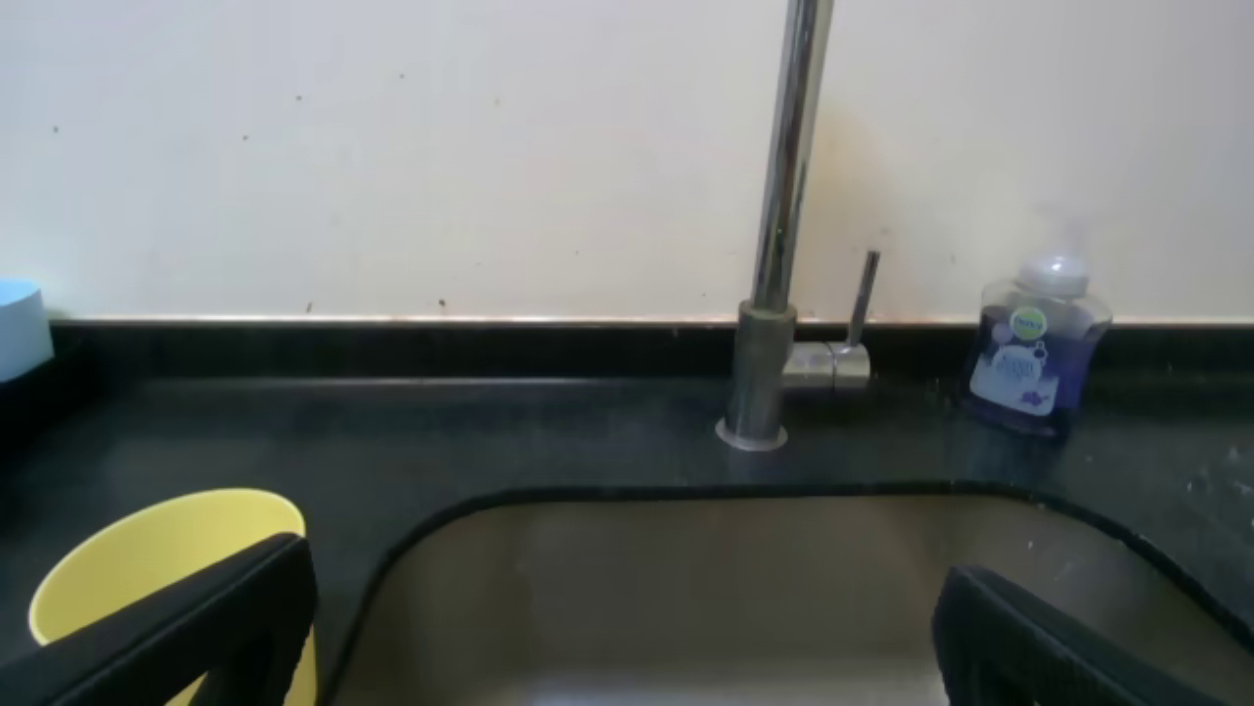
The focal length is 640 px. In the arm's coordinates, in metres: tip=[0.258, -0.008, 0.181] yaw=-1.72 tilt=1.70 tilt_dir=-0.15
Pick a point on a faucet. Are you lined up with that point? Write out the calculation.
Faucet: pixel (786, 234)
Where the gripper would land, going straight down: below the image
Offset right in the image ≈ 0.065 m
Offset up in the image ≈ 0.263 m
Image right, in the arm's axes = (cos(yaw), sin(yaw)) = (cos(-1.72), sin(-1.72)) = (-0.149, -0.989)
Image up, in the arm's axes = (-sin(yaw), cos(yaw)) = (0.989, -0.149)
Move = offset right × image right + offset up × image up = 0.065 × (-0.149, -0.989) + 0.263 × (0.989, -0.149) = (0.250, -0.103) m
New position = tip + move = (0.258, -0.008) + (0.250, -0.103) = (0.508, -0.111) m
Distance to move = √(0.250² + (-0.103)²) = 0.270 m
Lined up (within 0.02 m)? 0.270 ≥ 0.02, so no
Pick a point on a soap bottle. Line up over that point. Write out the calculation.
Soap bottle: pixel (1041, 353)
Where the gripper would land, going straight down: below the image
Offset right in the image ≈ 0.230 m
Offset up in the image ≈ 0.288 m
Image right, in the arm's axes = (cos(yaw), sin(yaw)) = (cos(-1.72), sin(-1.72)) = (-0.149, -0.989)
Image up, in the arm's axes = (-sin(yaw), cos(yaw)) = (0.989, -0.149)
Move = offset right × image right + offset up × image up = 0.230 × (-0.149, -0.989) + 0.288 × (0.989, -0.149) = (0.251, -0.270) m
New position = tip + move = (0.258, -0.008) + (0.251, -0.270) = (0.509, -0.278) m
Distance to move = √(0.251² + (-0.270)²) = 0.369 m
Lined up already (within 0.02 m)? 0.369 ≥ 0.02, so no
